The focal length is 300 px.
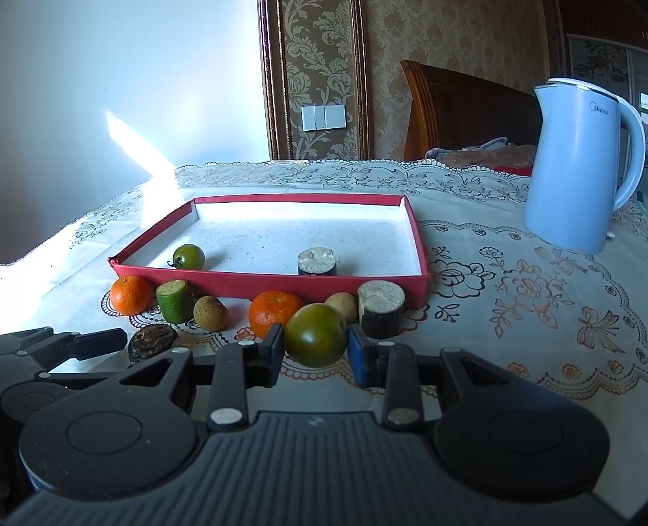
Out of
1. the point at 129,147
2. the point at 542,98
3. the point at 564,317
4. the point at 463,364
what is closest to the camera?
the point at 463,364

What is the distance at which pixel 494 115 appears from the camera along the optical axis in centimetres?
134.7

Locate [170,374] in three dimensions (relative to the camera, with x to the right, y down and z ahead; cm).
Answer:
(-3.8, 3.2, 7.0)

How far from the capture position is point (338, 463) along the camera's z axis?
0.044 m

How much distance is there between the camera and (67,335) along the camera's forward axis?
0.521 feet

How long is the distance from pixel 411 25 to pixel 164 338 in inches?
58.89

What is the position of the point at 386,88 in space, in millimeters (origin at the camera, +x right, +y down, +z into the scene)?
(305, -715, 1115)

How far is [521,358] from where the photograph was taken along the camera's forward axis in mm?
178

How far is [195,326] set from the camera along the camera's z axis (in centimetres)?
24.0

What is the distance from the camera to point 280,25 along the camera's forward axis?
2.582 ft

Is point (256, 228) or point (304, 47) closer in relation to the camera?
point (256, 228)

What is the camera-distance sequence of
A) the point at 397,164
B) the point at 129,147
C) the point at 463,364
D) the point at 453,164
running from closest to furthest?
the point at 463,364
the point at 397,164
the point at 129,147
the point at 453,164

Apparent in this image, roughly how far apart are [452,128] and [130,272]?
1.376m

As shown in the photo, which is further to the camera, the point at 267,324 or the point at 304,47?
the point at 304,47

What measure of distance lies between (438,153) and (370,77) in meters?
0.425

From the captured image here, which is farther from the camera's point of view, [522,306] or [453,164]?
[453,164]

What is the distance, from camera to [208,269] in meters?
0.318

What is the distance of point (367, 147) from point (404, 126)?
261mm

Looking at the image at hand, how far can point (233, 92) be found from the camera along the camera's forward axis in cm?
86.9

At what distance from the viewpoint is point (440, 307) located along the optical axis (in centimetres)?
24.1

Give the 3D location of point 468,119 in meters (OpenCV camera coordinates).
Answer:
(0.758, -0.677, 1.240)

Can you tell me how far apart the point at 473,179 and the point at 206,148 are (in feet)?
2.687

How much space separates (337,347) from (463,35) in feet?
5.932
